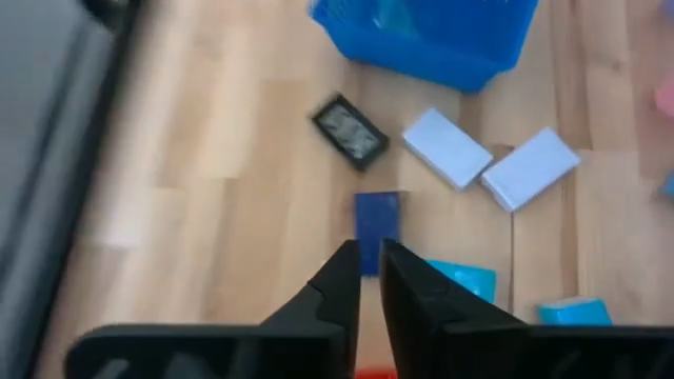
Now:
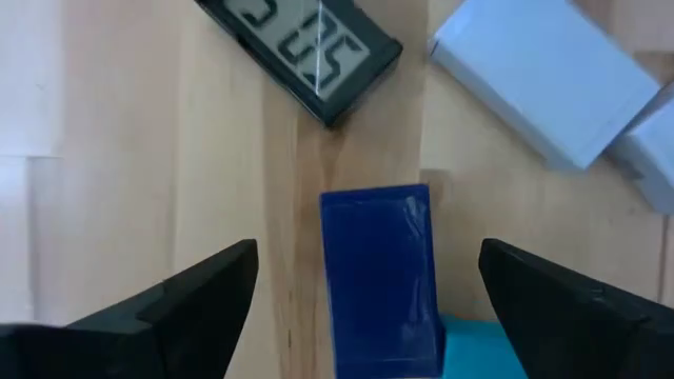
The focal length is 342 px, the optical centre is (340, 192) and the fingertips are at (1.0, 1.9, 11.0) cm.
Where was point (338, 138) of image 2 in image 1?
[362, 174]
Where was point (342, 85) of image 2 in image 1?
[365, 153]
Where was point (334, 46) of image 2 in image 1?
[362, 138]
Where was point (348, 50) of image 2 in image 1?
[368, 140]
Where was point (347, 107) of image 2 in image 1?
[367, 162]
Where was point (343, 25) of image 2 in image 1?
[367, 130]
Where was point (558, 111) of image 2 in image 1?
[451, 165]
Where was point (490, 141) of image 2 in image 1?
[429, 179]
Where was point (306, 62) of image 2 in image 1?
[352, 144]
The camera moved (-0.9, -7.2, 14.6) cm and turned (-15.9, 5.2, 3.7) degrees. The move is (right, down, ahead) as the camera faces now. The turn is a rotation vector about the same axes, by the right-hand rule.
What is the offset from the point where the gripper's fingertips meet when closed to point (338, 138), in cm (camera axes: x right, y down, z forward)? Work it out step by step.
Same point in image 1: (362, 174)
Lens distortion: small
Corrected for the turn = (362, 174) rotated by (15.9, -5.2, -3.7) degrees = (327, 74)
Shift in y = 74 - 138 = -64 px
Pixels from centre = 74 - 192 = -118 px
Depth = (focal length * move down - pixels from centre * move ahead) / shift = (342 * (-7.2) - (-118) * 14.6) / (-64) = (-2462.4 - (-1722.8)) / (-64) = -739.6 / (-64) = 11.6 cm
Right of the camera = (x - centre x) * depth / focal length = (338 - 340) * 11.6 / 342 = -0.1 cm
Down from the camera = (y - centre y) * depth / focal length = (138 - 192) * 11.6 / 342 = -1.8 cm
From the fingertips = (right, down, depth) - fingertips = (-0.1, -1.8, 11.6) - (1.0, 1.9, 11.0) = (-1.1, -3.7, 0.6) cm
Is that point where the fingertips would close? no
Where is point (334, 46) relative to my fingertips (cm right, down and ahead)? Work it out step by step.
Same point in image 1: (362, 138)
Lens distortion: small
Corrected for the turn = (362, 138) rotated by (15.9, -5.2, -3.7) degrees = (324, 33)
Shift in y = 33 - 46 = -13 px
Pixels from centre = 33 - 192 = -159 px
Depth = (focal length * move down - pixels from centre * move ahead) / shift = (342 * (-7.2) - (-159) * 14.6) / (-13) = (-2462.4 - (-2321.4)) / (-13) = -141 / (-13) = 10.8 cm
Right of the camera = (x - centre x) * depth / focal length = (334 - 340) * 10.8 / 342 = -0.2 cm
Down from the camera = (y - centre y) * depth / focal length = (46 - 192) * 10.8 / 342 = -4.6 cm
From the fingertips = (right, down, depth) - fingertips = (-0.2, -4.6, 10.8) - (1.0, 1.9, 11.0) = (-1.2, -6.5, -0.2) cm
Is that point where the fingertips would close? no
